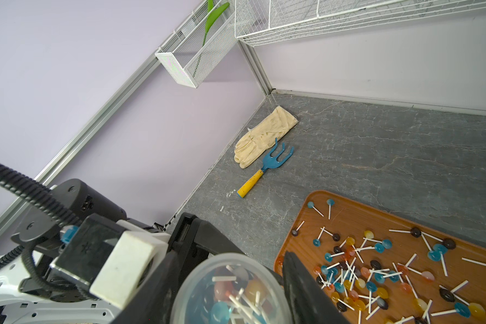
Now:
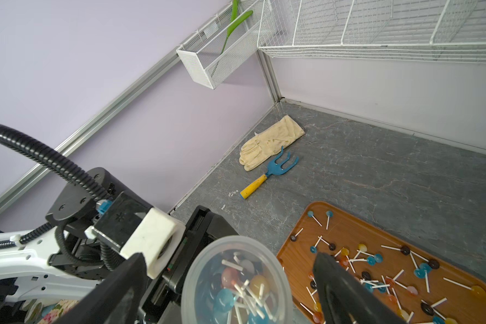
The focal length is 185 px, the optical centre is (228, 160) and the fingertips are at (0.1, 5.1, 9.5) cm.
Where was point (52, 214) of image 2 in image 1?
[18, 234]
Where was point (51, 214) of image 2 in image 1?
[17, 235]
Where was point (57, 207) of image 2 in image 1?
[25, 226]
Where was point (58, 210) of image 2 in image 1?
[26, 229]
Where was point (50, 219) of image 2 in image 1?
[16, 240]
